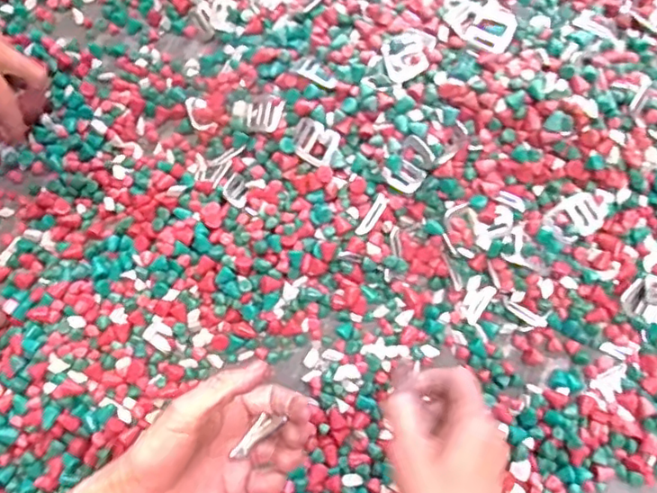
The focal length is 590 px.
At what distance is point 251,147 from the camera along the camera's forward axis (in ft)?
1.77

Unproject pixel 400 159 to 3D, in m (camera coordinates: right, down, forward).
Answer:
(0.062, -0.074, 0.503)

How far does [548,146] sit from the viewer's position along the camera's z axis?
490mm

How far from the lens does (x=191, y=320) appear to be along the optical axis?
1.658 feet

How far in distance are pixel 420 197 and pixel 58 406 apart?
34.5 centimetres

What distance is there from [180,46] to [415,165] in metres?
0.28

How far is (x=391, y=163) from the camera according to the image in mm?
502

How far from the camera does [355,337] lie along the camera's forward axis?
1.649 ft

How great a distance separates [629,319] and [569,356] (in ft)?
0.20

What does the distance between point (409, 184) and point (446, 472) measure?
25.5 centimetres

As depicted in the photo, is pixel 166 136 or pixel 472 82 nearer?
pixel 472 82

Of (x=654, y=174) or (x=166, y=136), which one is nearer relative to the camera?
(x=654, y=174)

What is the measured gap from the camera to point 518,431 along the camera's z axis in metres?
0.47

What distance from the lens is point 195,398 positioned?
1.160 ft

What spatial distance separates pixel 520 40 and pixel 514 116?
6.8 centimetres

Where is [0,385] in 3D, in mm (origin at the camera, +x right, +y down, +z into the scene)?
(-275, 117, 494)

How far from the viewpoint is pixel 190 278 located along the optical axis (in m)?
0.51

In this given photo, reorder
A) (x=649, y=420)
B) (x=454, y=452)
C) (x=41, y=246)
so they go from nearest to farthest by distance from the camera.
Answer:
1. (x=454, y=452)
2. (x=649, y=420)
3. (x=41, y=246)

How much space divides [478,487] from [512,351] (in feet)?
0.70

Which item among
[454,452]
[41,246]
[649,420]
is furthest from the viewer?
[41,246]

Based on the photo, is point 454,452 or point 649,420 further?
point 649,420

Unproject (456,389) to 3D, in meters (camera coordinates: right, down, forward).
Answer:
(0.077, 0.085, 0.352)

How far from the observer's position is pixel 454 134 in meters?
0.49
